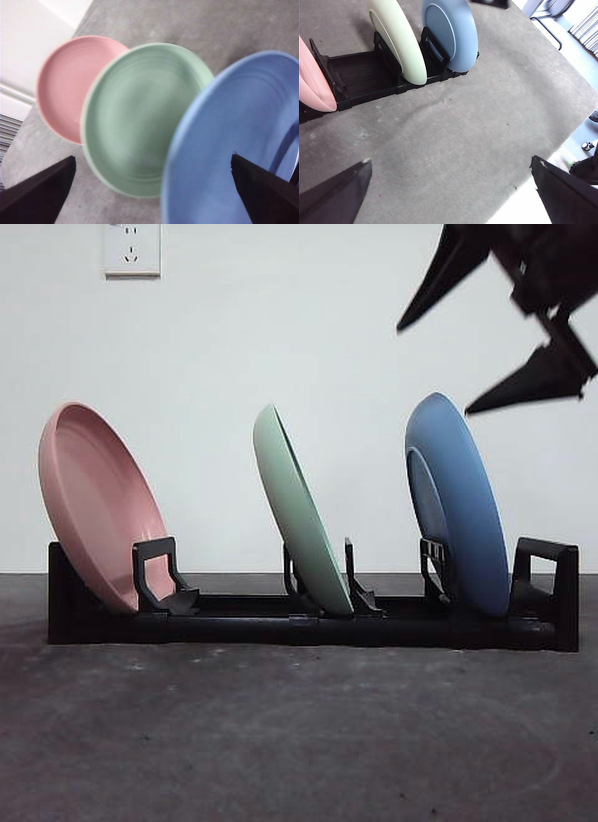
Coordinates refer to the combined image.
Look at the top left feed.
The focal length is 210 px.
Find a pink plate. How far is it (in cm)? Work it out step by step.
Location: (65, 84)
Edges: (50, 127), (96, 36)
Span in pixels = sqrt((96 - 50)^2 + (127 - 36)^2) = 102 px
Real span ≈ 17.7 cm
Distance from the camera = focal length * real span / span in pixels = 210 * 17.7 / 102 = 36.4 cm
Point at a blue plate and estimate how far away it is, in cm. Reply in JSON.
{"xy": [234, 126], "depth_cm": 18.2}
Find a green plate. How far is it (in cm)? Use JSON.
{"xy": [135, 117], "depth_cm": 27.5}
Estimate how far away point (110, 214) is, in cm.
38.9
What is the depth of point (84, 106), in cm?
23.0
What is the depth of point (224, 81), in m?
0.145
